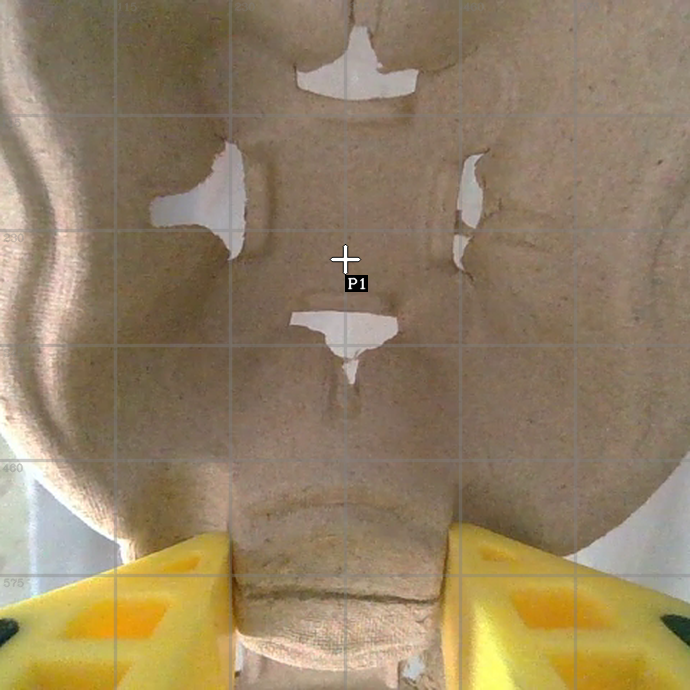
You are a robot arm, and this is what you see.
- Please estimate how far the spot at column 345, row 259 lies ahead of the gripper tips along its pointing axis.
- Around 1.1 in
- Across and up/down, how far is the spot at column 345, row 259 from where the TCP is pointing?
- 0.1 in to the right / 1.7 in up
